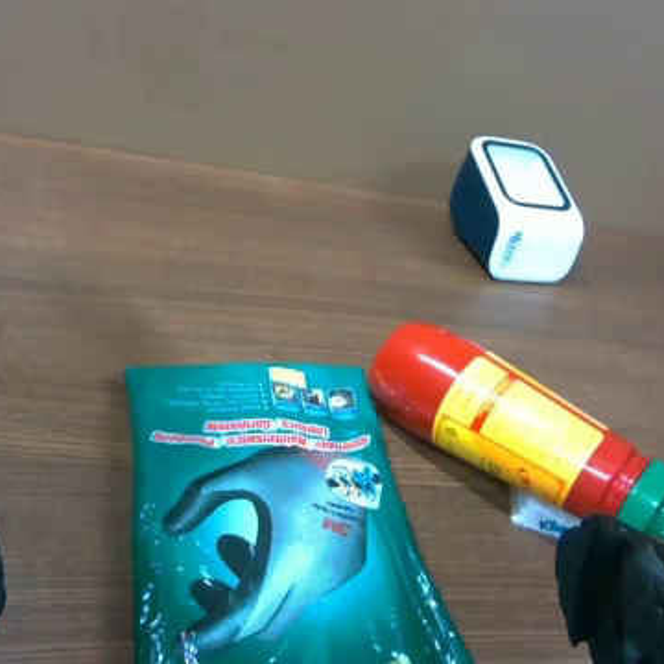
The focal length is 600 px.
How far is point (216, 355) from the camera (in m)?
0.375
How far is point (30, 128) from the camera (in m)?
0.563
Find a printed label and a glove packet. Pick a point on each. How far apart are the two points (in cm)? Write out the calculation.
Printed label: at (506, 426), depth ≈ 29.7 cm
Glove packet: at (281, 572), depth ≈ 24.6 cm
Offset in the image plane ≈ 12.2 cm
Depth offset = 29.7 − 24.6 = 5.1 cm
Straight-line distance = √(offset in the image plane² + depth offset²) = √(12.2² + 5.1²) = 13.2 cm
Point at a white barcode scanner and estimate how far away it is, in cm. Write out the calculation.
Location: (515, 213)
Opposite edges: (450, 209), (576, 209)
Size in pixels = 576 − 450 = 126 px
Real size ≈ 11.0 cm
Distance = focal length × real size / size in pixels = 600 × 11.0 / 126 = 52.4 cm
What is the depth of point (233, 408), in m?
0.315
